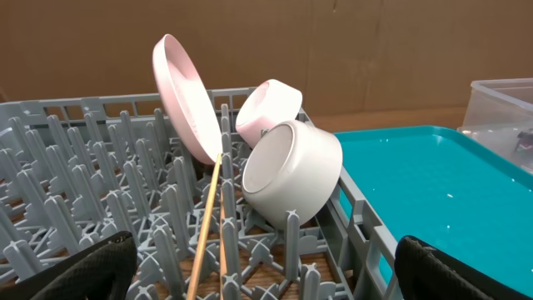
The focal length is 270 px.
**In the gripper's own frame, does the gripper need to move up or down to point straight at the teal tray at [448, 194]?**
Down.

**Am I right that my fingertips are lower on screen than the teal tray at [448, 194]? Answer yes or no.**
Yes.

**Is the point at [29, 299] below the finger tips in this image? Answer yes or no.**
Yes.

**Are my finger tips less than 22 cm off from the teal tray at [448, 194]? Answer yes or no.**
No.

